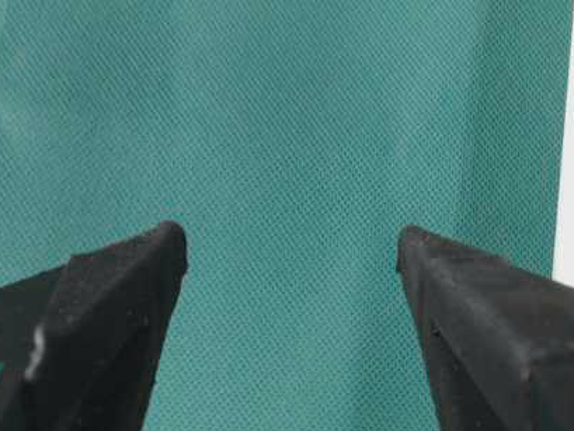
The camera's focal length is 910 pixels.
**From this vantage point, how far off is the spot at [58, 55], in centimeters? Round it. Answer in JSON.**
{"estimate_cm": 24}

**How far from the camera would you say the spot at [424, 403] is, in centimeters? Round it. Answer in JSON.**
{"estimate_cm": 24}

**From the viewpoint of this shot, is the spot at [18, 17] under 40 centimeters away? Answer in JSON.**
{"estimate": true}

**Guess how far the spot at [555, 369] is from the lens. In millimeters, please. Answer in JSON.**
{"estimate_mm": 88}

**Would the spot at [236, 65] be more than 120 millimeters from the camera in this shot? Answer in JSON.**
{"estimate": true}

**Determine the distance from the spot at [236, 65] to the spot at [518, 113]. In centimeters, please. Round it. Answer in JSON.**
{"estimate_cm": 8}

